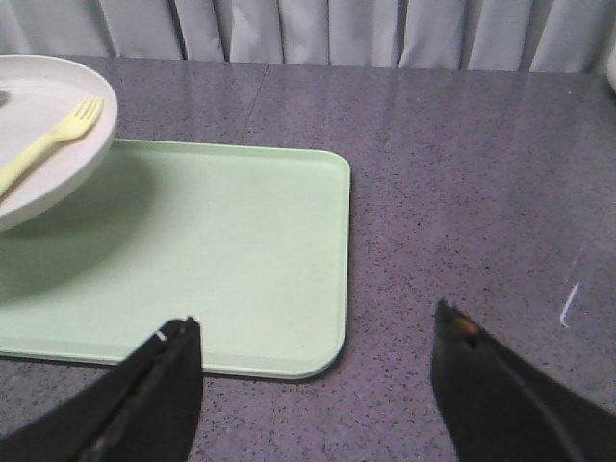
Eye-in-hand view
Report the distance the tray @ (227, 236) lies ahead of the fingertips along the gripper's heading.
0.278 meters ahead.

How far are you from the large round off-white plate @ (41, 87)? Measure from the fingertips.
0.427 meters from the fingertips.

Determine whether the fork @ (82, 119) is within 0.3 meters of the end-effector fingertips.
No

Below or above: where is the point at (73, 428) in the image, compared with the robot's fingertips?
The point at (73, 428) appears below the robot's fingertips in the image.

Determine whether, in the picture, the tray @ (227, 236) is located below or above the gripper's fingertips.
In the picture, the tray @ (227, 236) is above the gripper's fingertips.

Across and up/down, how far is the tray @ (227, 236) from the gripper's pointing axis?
Go 0.072 meters left and 0.085 meters down.

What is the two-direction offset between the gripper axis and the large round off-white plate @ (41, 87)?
Go 0.245 meters left and 0.031 meters up.

